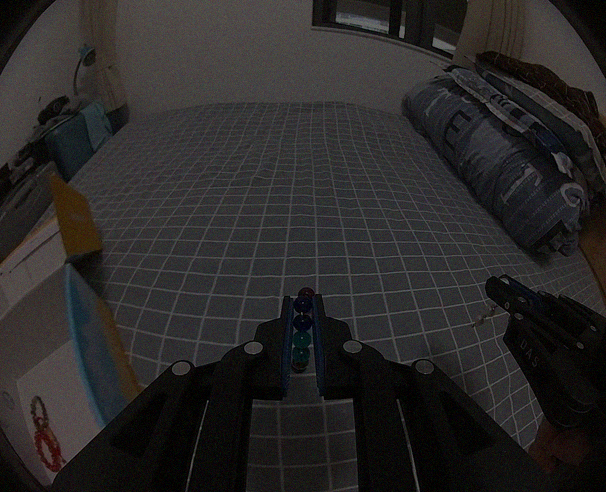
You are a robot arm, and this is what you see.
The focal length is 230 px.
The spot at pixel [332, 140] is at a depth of 72.4 cm.
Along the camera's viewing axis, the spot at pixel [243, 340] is 26.3 cm out.
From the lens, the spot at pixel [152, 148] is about 67.1 cm away.
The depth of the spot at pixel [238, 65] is 76.4 cm.
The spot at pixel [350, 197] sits 51.4 cm from the camera.
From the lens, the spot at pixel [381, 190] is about 54.5 cm away.
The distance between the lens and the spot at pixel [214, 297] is 30.5 cm.
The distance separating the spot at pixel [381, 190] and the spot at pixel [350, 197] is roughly 9.8 cm.
